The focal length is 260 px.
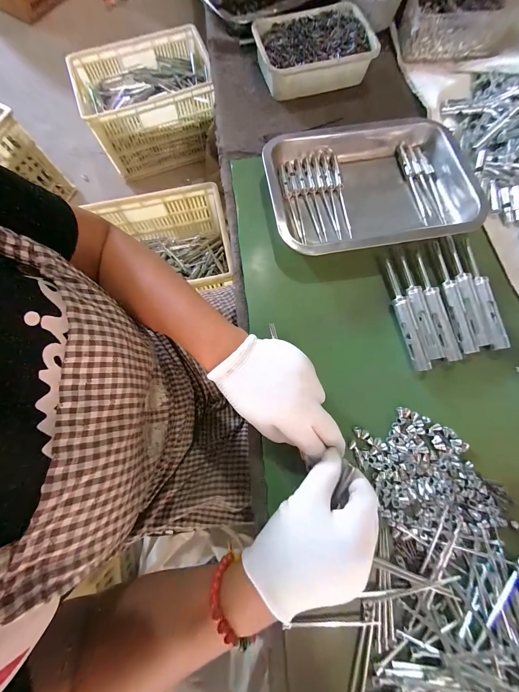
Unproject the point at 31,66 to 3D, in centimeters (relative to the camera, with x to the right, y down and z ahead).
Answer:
(-113.0, -138.6, 117.7)

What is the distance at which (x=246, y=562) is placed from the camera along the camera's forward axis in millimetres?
206

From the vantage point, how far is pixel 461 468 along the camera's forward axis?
28.0 cm

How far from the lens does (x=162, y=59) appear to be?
83.1cm

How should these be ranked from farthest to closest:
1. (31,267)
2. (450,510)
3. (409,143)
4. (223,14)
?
1. (223,14)
2. (409,143)
3. (450,510)
4. (31,267)

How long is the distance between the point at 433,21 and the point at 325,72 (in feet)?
0.58

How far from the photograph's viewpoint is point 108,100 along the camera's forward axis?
34.50 inches

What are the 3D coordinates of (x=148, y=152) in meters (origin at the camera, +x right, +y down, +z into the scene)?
(-0.421, -0.733, 0.924)

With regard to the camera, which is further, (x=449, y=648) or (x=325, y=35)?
(x=325, y=35)

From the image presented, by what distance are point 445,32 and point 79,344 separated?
661mm

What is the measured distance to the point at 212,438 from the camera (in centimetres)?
43.8

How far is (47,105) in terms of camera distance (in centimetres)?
130.8

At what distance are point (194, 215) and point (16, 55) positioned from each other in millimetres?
1414

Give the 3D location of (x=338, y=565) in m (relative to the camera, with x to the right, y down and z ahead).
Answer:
(0.056, 0.156, 0.193)

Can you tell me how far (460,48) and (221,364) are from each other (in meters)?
0.62

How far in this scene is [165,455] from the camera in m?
0.36

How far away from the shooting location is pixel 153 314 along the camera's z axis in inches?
10.73

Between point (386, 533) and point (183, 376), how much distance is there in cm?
32.0

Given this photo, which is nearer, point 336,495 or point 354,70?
point 336,495

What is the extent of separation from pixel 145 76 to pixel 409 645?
4.781 feet

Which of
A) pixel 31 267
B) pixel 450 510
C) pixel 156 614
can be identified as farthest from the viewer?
pixel 450 510

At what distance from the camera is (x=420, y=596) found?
0.25 m

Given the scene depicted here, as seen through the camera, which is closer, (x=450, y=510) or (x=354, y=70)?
(x=450, y=510)
